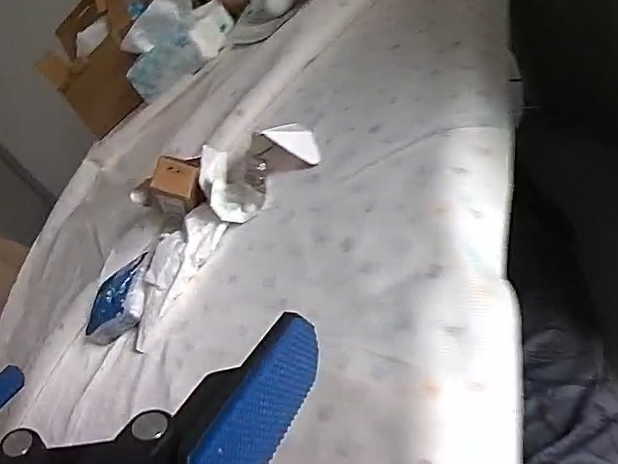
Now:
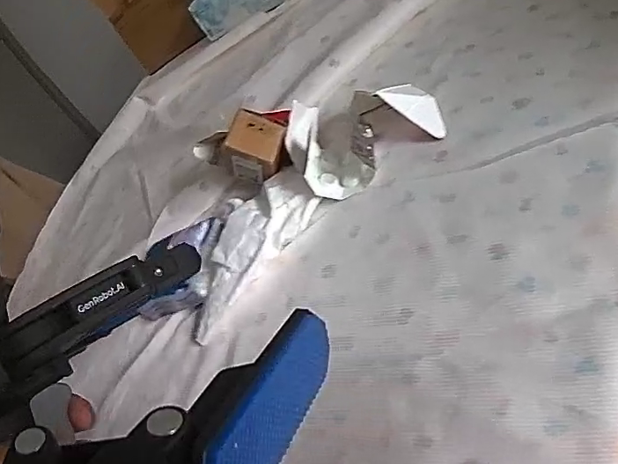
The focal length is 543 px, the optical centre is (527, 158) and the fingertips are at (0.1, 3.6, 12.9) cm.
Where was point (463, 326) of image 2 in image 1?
[320, 305]
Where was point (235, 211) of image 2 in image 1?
[162, 241]
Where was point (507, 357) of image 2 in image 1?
[349, 324]
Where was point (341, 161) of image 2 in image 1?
[243, 192]
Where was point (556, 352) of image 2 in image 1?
[383, 316]
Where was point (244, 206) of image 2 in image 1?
[169, 237]
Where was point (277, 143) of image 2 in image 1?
[192, 181]
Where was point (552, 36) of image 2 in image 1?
[405, 69]
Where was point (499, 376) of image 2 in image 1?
[343, 339]
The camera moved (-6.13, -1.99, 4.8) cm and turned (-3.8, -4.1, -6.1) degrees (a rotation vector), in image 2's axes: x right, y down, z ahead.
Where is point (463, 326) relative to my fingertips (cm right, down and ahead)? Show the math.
Same point in image 1: (320, 305)
Lens distortion: too large to triangulate
Depth by eye ~ 19.7 cm
Right of the camera ~ -2.4 cm
Down from the camera ~ 6.3 cm
Offset = (right, down, depth) - fingertips = (-2.4, 6.3, 19.7) - (0.1, 3.6, 12.9) = (-2.5, 2.7, 6.8) cm
Would closing now pinch that exact spot? no
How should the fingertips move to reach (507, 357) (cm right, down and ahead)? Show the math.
Same point in image 1: (349, 324)
Lens distortion: too large to triangulate
Depth by eye ~ 18.2 cm
Right of the camera ~ -0.7 cm
Down from the camera ~ 7.0 cm
Offset = (right, down, depth) - fingertips = (-0.7, 7.0, 18.2) - (0.1, 3.6, 12.9) = (-0.8, 3.4, 5.3) cm
Would closing now pinch that exact spot? no
